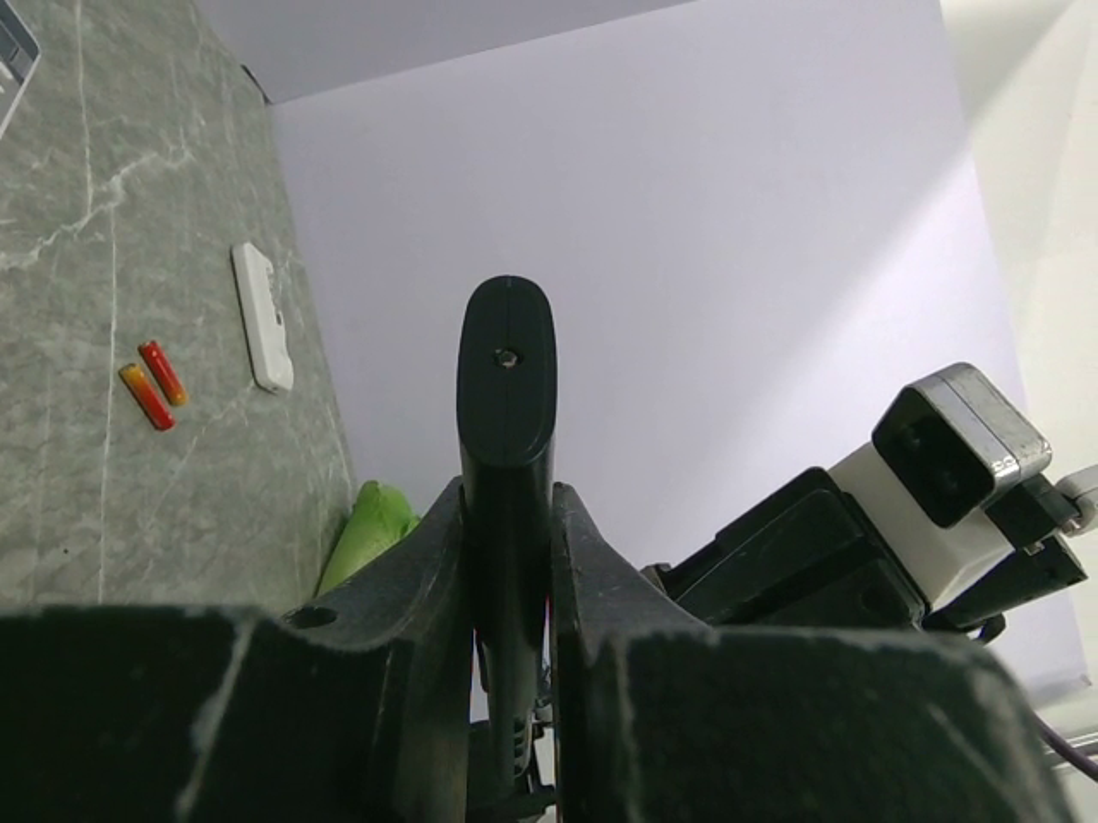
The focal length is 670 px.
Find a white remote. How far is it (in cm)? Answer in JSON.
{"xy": [271, 367], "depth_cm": 57.3}
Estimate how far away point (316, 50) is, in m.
0.79
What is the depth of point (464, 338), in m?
0.10
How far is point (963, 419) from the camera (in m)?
0.21
